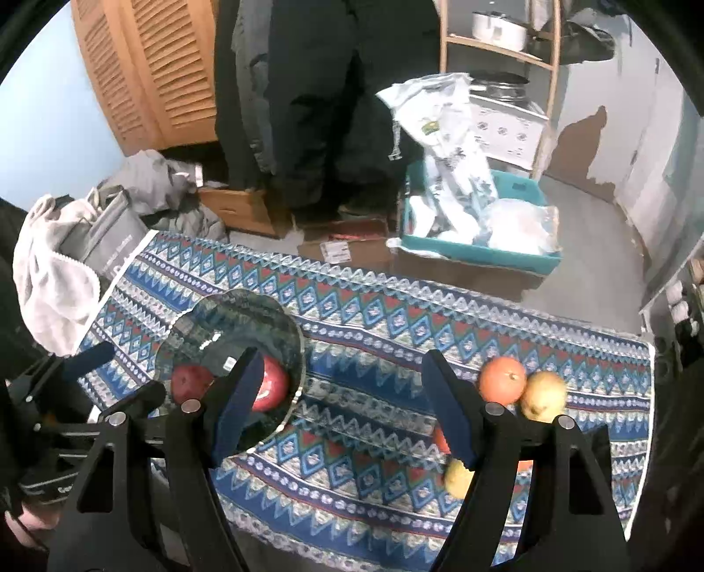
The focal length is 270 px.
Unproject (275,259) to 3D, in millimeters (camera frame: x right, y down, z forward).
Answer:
(-110, -42, 448)

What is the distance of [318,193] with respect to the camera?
2.018ft

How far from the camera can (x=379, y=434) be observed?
0.939 feet

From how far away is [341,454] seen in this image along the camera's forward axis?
0.880 ft

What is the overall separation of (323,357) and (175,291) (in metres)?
0.325

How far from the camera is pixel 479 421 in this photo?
63 mm

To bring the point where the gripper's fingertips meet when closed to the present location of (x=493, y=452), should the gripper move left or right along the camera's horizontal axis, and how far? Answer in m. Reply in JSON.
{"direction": "right", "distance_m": 0.036}

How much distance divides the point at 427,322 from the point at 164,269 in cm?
50.0

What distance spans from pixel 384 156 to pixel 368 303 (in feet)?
1.168

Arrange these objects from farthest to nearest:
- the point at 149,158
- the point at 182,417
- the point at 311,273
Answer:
the point at 149,158
the point at 311,273
the point at 182,417

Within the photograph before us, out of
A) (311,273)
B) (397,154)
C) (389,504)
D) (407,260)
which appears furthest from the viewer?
(407,260)

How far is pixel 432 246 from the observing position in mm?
483

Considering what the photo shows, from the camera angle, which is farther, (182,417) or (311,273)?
(311,273)

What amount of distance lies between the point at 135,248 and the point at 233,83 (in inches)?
17.53

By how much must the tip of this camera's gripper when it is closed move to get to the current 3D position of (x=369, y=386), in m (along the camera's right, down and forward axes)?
(0.035, 0.088, 0.186)

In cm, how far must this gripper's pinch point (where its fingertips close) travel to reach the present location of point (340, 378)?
20.7

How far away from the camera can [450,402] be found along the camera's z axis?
0.244 ft

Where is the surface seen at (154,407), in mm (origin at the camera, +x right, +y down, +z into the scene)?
(-116, 77, 128)

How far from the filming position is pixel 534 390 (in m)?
0.252

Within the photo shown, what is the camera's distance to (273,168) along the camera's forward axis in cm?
58.2

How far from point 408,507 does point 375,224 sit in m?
0.719

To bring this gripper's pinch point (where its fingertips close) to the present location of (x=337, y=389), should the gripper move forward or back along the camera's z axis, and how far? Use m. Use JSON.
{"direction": "forward", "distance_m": 0.184}

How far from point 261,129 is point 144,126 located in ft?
2.070

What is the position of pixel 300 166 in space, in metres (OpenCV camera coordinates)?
(-0.086, -0.254, 0.537)

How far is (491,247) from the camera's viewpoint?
0.478 meters

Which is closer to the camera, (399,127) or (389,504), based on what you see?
(389,504)

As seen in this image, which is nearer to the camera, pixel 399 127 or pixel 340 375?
pixel 340 375
